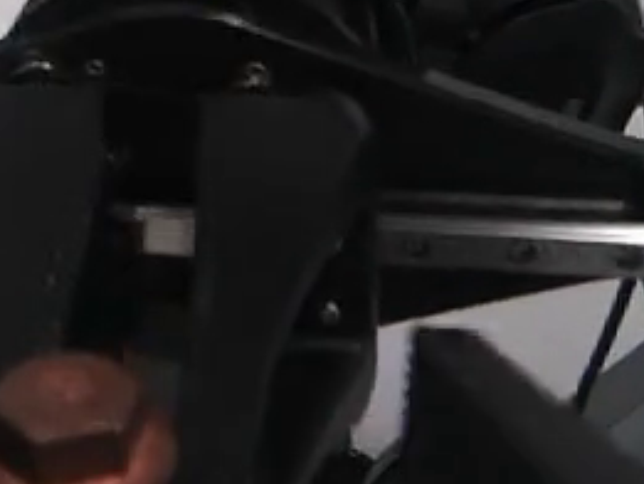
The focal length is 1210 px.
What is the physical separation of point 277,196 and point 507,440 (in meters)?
0.065

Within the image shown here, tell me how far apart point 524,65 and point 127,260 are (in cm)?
14.3

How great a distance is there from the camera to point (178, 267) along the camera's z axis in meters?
0.172

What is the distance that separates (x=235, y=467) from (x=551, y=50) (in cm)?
18.2

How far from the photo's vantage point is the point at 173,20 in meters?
0.175

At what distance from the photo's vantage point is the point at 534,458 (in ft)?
0.312

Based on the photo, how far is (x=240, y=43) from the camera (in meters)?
0.175

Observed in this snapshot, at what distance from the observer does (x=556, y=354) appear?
0.800 meters

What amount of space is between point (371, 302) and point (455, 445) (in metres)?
0.070

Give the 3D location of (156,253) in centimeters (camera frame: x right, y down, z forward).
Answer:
(-2.3, 0.2, 17.1)

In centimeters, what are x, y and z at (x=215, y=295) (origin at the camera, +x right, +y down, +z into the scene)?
(-1.2, 0.6, 14.3)

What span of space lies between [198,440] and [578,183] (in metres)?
0.080

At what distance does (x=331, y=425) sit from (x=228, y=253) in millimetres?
29

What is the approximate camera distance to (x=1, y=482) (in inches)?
4.52

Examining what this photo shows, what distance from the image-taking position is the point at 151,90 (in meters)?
0.178

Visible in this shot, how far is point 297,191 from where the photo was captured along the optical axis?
157 millimetres

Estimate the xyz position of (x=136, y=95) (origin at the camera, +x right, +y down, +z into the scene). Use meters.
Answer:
(-0.027, -0.022, 0.178)

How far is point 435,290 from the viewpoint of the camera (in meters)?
0.181
